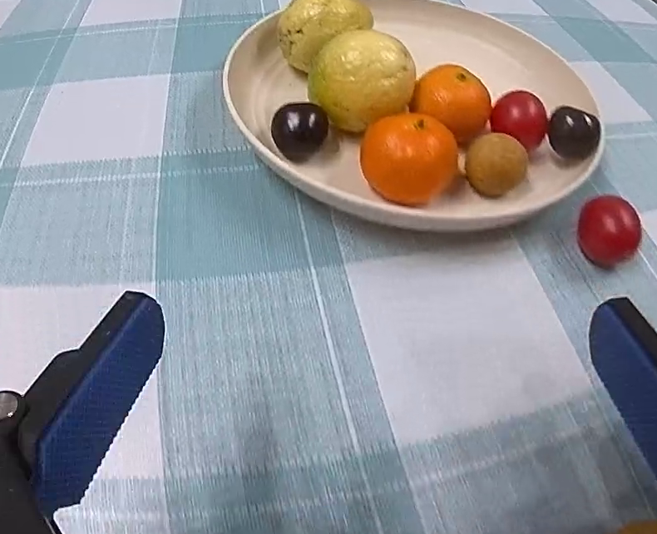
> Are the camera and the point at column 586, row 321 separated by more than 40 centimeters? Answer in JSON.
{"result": false}
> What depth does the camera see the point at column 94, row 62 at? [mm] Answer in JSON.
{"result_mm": 279}
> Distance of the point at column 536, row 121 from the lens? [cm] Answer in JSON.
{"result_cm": 22.2}
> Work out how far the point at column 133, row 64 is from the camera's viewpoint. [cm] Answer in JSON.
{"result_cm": 28.0}
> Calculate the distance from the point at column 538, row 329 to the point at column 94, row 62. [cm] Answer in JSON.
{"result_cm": 28.8}
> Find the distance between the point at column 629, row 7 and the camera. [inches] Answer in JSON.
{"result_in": 15.9}
